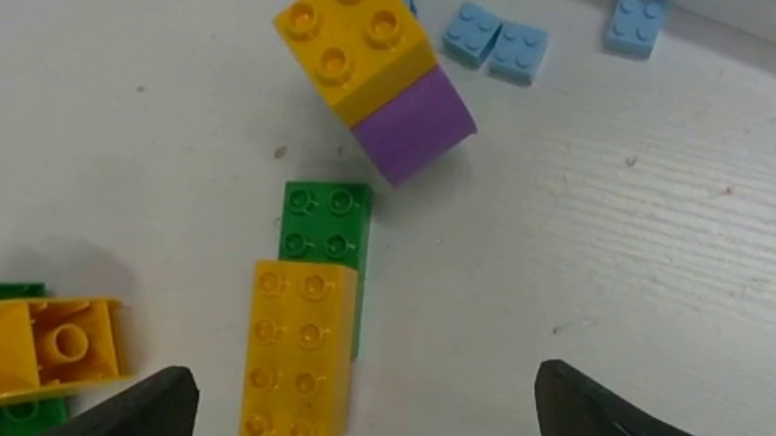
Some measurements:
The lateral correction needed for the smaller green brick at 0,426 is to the left.
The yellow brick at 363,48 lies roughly 9 cm from the fingertips.
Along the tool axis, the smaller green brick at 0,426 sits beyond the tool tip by 4 cm.
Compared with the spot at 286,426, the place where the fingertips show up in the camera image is higher.
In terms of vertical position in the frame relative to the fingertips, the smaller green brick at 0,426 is further down.
